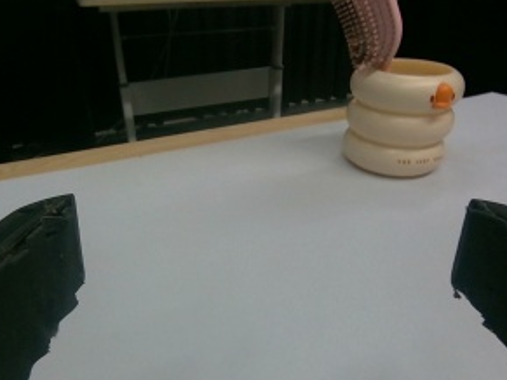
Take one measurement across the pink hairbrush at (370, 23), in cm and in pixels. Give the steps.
Real size ≈ 5.5 cm
Endpoints: (343, 33), (399, 14)
Apparent size = √((399 − 343)² + (33 − 14)²) = 59 px
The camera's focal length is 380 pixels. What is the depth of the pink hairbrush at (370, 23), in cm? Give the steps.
Distance = focal length × real size ÷ apparent size = 380 × 5.5 ÷ 59 = 35.4 cm
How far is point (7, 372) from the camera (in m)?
0.062
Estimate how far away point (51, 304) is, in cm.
7.4
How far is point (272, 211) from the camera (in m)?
0.328
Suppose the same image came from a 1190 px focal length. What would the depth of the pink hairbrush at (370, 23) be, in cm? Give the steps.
Distance = focal length × real size ÷ apparent size = 1190 × 5.5 ÷ 59 = 110.9 cm
